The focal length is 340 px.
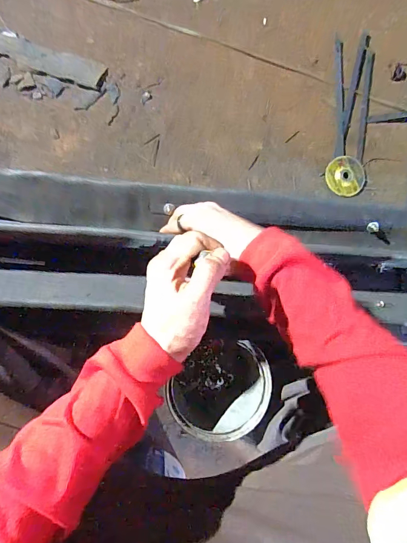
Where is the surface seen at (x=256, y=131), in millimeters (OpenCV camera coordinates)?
(124, -328, 794)

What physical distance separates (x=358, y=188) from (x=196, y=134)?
1.295ft

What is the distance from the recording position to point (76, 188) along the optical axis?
1.431ft

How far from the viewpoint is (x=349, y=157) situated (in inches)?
31.32

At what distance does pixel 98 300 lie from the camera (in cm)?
40.7

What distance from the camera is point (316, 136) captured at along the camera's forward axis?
799mm

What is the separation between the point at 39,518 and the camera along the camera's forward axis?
0.752ft

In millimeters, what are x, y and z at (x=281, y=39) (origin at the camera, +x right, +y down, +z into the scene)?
(189, -560, 820)

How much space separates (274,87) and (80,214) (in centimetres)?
61.1

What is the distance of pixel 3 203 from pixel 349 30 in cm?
89.3

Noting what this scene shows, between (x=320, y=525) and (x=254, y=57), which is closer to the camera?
(x=320, y=525)

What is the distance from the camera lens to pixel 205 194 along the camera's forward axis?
44.2 cm

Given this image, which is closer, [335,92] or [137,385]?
[137,385]

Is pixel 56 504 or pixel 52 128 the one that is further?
pixel 52 128

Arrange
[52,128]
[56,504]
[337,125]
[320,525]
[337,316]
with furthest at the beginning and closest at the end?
[337,125]
[52,128]
[320,525]
[337,316]
[56,504]

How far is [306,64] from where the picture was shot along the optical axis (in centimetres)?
82.2

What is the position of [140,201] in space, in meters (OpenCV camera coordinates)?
(-0.083, -0.092, 0.448)

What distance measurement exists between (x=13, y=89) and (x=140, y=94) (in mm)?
269

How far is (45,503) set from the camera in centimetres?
23.2

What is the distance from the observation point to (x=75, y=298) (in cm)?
40.0

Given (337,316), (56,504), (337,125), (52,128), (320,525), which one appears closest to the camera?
(56,504)

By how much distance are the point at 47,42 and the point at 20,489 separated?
0.85 m

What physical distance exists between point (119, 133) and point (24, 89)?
0.22 m
